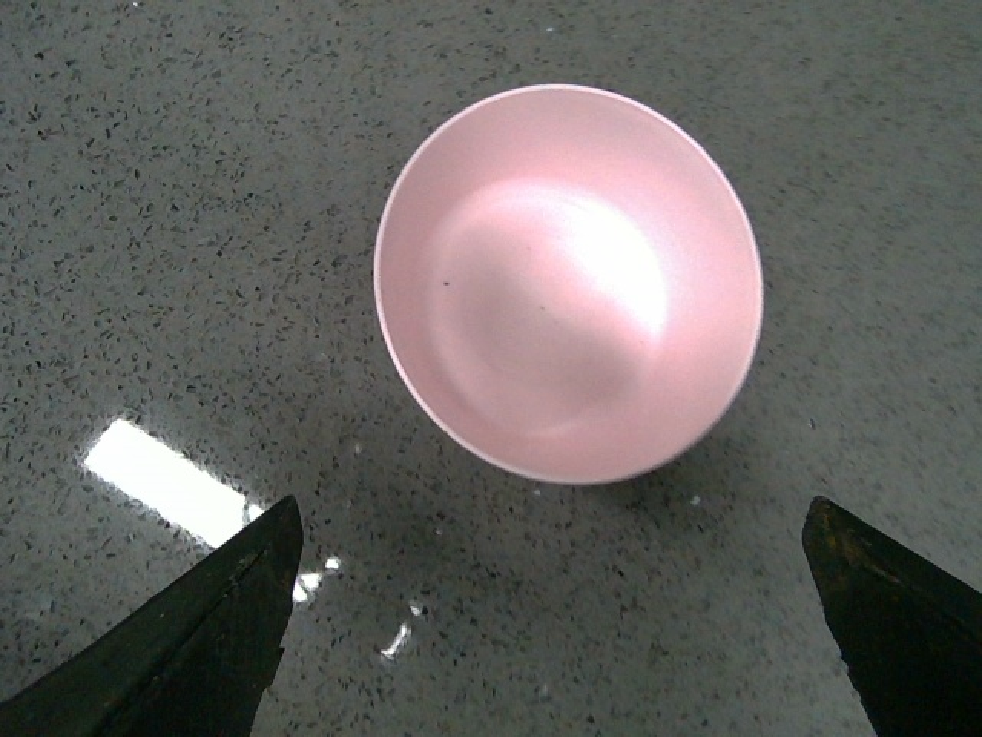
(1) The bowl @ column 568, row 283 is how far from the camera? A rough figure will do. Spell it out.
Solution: Twenty-three centimetres
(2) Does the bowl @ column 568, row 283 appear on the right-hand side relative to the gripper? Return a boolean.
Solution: True
